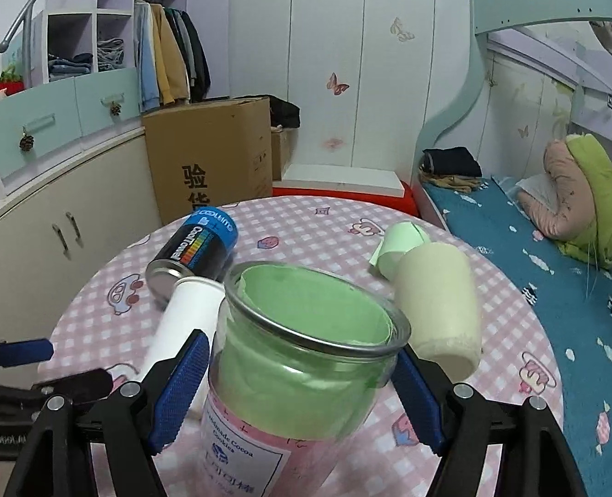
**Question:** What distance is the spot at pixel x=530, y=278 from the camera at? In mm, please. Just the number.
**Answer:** 747

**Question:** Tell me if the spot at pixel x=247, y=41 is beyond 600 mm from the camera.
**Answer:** yes

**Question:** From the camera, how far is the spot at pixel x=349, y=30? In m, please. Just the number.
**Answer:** 1.189

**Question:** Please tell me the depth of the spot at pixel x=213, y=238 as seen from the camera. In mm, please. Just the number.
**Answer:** 275

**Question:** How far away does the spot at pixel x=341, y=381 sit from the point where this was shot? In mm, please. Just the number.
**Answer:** 79

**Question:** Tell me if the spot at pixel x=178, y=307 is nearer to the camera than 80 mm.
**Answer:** no

